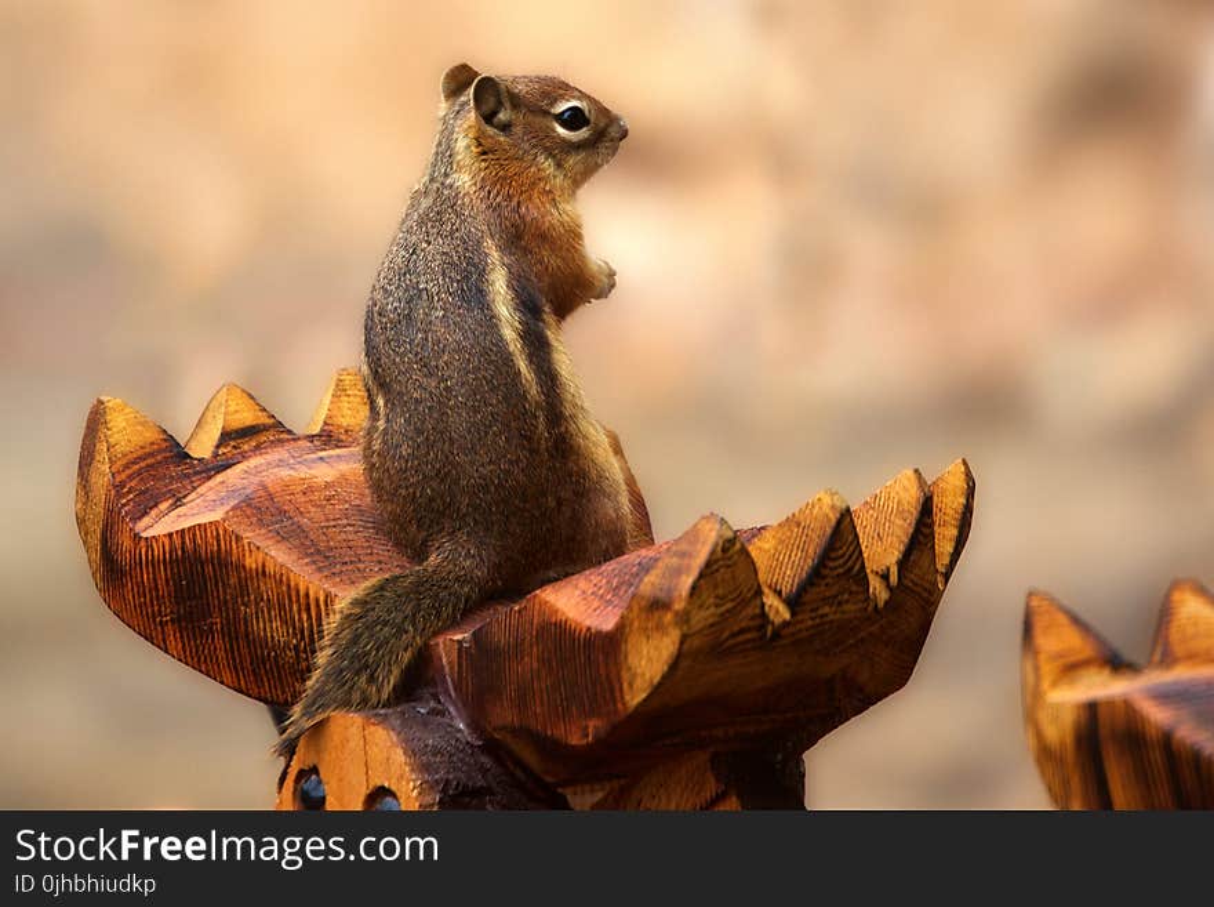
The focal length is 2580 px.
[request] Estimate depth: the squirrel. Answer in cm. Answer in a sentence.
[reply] Looking through the camera, the squirrel is about 70.0cm away.
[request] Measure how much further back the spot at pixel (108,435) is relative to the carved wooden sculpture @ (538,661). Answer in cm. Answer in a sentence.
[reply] The range offset of the spot at pixel (108,435) beyond the carved wooden sculpture @ (538,661) is 12.5cm.
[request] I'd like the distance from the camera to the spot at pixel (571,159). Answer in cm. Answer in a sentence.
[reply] From the look of it, the spot at pixel (571,159) is 77.5cm from the camera.
